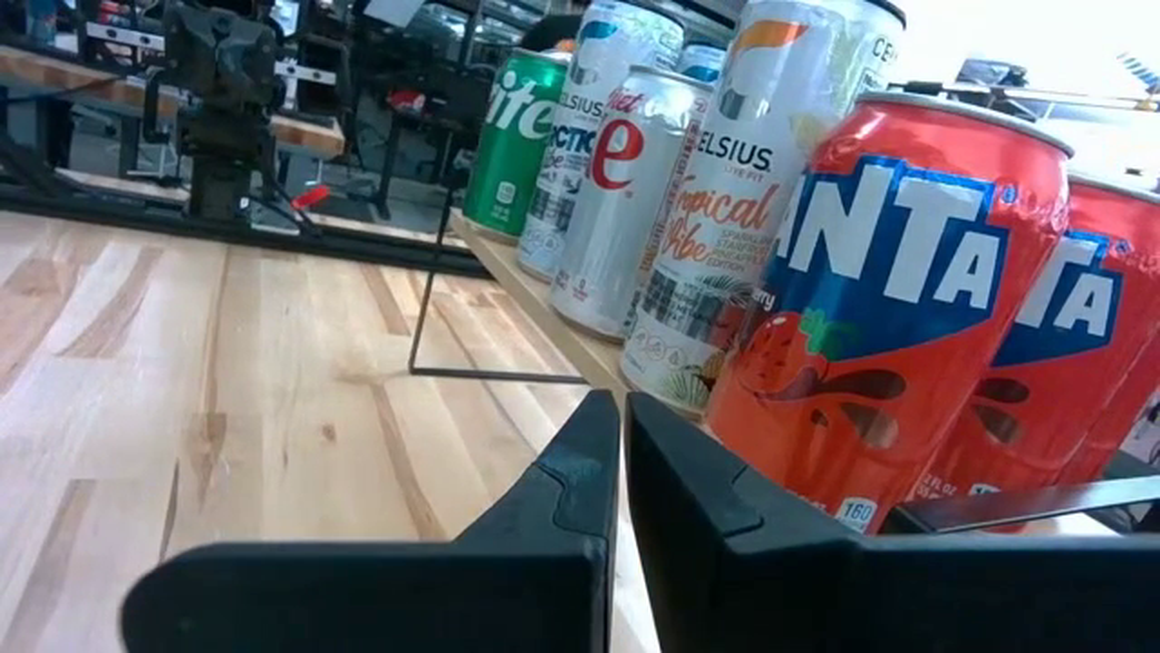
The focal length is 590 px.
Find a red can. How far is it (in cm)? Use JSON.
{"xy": [925, 224], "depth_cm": 13.5}
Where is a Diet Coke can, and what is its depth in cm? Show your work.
Pixel: (655, 107)
Edges: (579, 323), (668, 71)
Span in the image = sqrt((668 - 579)^2 + (323 - 71)^2) = 267 px
True span ≈ 11.5 cm
Distance from the camera = focal length * true span / span in the image = 590 * 11.5 / 267 = 25.4 cm
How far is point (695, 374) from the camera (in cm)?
21.9
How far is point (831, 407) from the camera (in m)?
0.151
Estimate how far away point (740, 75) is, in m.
0.199
